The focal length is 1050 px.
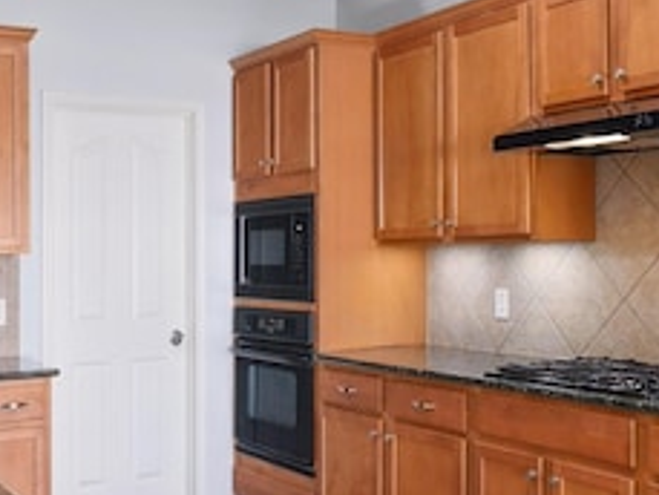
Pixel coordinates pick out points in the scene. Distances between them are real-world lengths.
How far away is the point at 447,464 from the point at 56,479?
81.1 inches

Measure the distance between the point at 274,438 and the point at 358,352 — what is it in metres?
0.65

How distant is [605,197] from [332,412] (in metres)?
1.45

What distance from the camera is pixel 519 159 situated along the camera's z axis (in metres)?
3.84

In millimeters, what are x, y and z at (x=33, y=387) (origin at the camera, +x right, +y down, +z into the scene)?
(-1213, 573, 4250)

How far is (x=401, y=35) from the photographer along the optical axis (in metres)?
4.45

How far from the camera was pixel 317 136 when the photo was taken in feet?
14.9

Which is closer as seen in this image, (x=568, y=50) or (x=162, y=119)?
(x=568, y=50)

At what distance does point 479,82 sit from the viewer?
4003 mm

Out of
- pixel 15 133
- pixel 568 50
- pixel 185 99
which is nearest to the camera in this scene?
pixel 568 50

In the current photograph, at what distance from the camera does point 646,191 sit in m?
3.70

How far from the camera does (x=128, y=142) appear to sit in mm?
5078

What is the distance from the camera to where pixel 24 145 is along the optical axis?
4.38 meters

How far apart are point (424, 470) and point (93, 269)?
1.99m

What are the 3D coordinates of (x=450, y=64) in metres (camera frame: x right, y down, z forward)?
(0.48, -0.72, 4.16)

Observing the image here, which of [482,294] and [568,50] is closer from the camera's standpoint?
[568,50]

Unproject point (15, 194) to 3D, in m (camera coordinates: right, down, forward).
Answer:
(-1.31, -0.22, 4.37)

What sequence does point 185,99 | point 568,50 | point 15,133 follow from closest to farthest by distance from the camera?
1. point 568,50
2. point 15,133
3. point 185,99

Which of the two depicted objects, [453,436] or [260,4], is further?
[260,4]

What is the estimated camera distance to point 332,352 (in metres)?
4.54

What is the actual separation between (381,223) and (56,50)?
170 cm

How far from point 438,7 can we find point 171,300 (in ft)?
6.25

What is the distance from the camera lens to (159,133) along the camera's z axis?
517 centimetres
